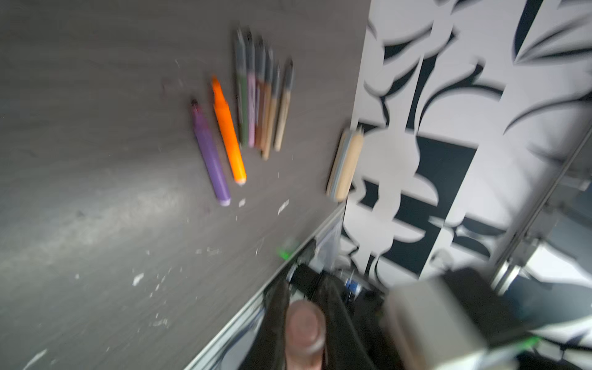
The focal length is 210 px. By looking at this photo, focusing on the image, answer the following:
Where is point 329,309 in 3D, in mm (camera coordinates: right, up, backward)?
(9, -42, -70)

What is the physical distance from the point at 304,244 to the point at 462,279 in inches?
19.01

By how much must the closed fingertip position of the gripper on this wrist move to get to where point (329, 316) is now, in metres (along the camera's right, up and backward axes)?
(0.009, 0.008, 0.027)

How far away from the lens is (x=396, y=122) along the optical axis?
55.7cm

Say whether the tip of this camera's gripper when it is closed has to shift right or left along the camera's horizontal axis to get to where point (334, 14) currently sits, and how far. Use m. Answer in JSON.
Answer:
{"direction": "right", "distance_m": 0.053}

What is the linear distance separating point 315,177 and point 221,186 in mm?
268

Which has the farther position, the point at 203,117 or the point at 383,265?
the point at 383,265

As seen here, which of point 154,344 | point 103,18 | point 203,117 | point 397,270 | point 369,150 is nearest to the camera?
point 103,18

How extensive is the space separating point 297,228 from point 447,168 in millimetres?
404

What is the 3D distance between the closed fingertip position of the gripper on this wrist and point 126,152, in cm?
18.3

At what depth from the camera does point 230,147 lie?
246 millimetres

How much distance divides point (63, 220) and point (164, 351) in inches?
8.59

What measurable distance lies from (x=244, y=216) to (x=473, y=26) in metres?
0.559

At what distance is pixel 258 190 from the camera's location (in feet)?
1.079

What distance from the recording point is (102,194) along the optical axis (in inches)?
6.67

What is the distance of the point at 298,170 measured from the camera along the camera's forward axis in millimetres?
411

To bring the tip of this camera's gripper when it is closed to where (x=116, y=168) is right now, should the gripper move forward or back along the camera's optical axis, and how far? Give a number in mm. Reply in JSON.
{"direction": "forward", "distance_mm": 77}

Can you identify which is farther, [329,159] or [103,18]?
[329,159]

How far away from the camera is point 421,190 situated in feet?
1.901

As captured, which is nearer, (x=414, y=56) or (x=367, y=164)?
(x=414, y=56)

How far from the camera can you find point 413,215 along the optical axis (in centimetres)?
61.7

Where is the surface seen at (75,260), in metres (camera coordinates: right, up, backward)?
(-0.185, -0.063, -0.167)

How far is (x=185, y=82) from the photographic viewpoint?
195 millimetres

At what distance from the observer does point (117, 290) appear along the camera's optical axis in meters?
0.201

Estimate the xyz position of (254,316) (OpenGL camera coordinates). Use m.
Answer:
(-0.104, -0.278, -0.440)

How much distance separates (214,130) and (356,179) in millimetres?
532

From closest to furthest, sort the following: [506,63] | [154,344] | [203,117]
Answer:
[203,117]
[154,344]
[506,63]
